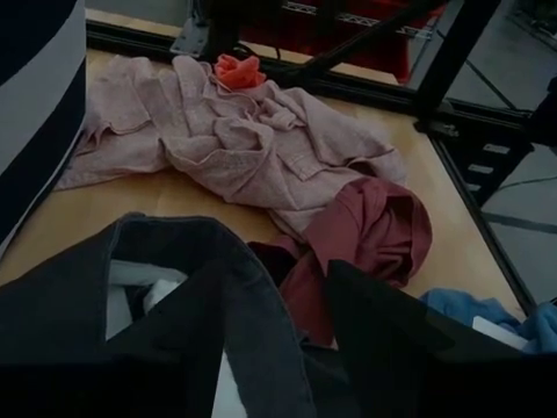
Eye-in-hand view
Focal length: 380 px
**Question:** Along the viewing direction, how far away is the point at x=29, y=323? In mm, please.
**Answer:** Somewhere near 135 millimeters.

**Question:** How much distance separates the camera from the point at x=101, y=213? In mm, please.
**Answer:** It's roughly 344 millimeters from the lens.

**Question:** Hey, which is nearer the camera, the point at x=398, y=58 or the point at x=454, y=122?
**Answer:** That would be the point at x=454, y=122.

